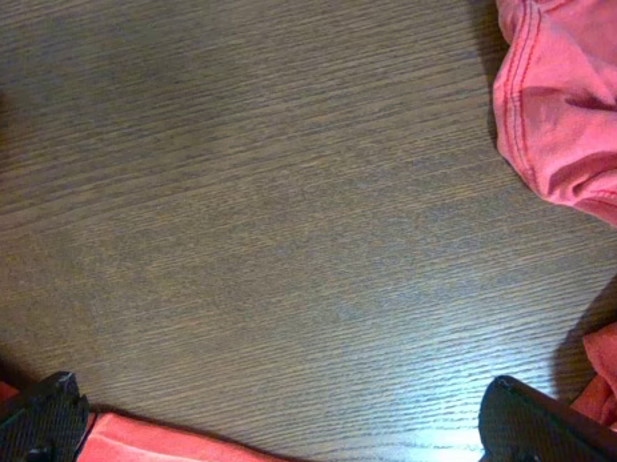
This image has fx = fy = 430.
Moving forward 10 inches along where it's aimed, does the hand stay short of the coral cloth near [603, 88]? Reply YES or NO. NO
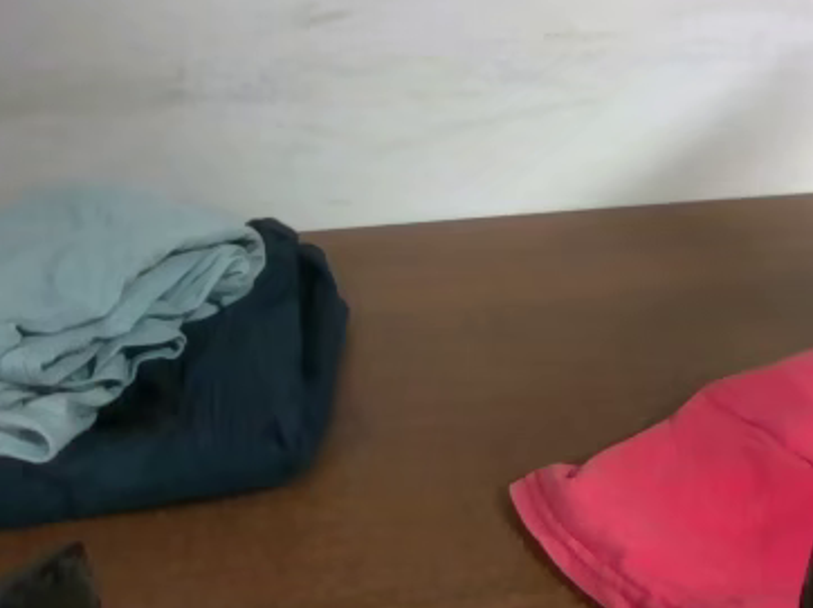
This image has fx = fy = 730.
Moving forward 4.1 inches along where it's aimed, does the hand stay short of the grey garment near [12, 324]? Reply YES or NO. YES
